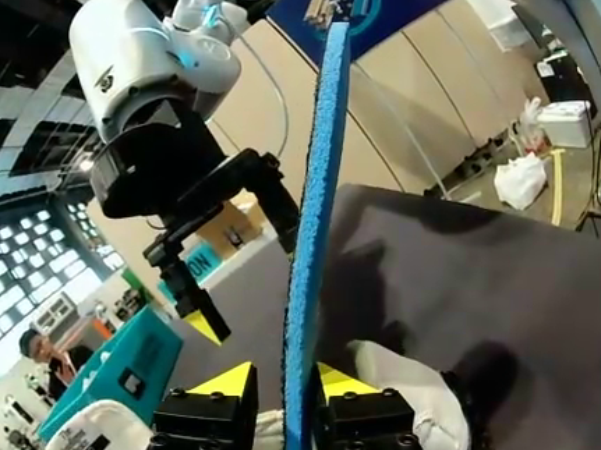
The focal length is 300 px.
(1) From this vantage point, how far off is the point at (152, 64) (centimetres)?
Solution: Looks like 19.0 cm.
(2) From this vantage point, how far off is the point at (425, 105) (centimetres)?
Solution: Looks like 202.6 cm.
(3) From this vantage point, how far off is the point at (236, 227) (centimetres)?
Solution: Looks like 152.7 cm.
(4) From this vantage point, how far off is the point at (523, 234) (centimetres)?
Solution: Looks like 25.0 cm.
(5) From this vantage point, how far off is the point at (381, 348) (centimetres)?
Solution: Looks like 11.0 cm.
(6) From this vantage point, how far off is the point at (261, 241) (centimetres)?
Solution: Looks like 152.7 cm.
